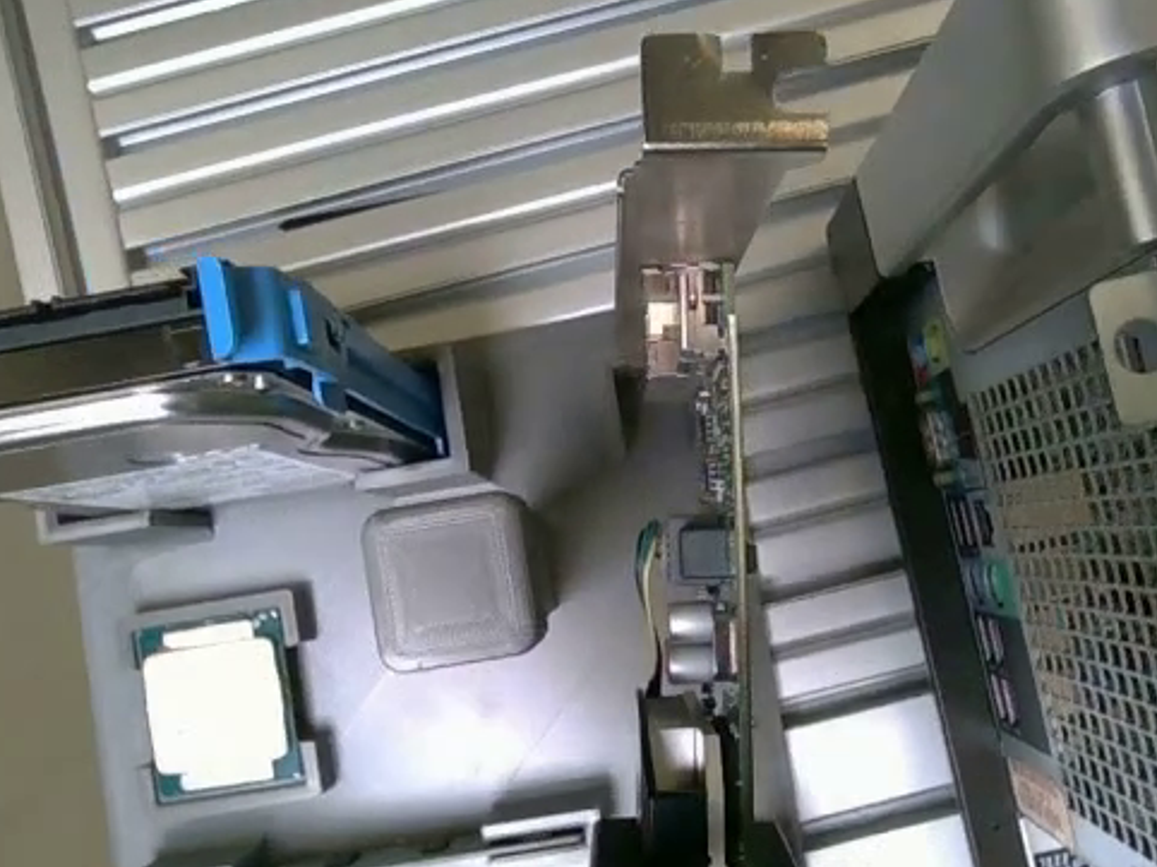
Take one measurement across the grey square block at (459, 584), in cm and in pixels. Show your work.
Real size ≈ 2.8 cm
Endpoints: (447, 500), (470, 661)
Apparent size = sqrt((470 - 447)^2 + (661 - 500)^2) = 163 px
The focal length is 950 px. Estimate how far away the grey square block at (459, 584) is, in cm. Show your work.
Depth = focal length * real size / apparent size = 950 * 2.8 / 163 = 16.3 cm
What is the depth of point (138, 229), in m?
0.320
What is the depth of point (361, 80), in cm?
32.1
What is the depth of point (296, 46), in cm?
32.1
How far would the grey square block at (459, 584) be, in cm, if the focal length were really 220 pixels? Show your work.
Depth = focal length * real size / apparent size = 220 * 2.8 / 163 = 3.8 cm
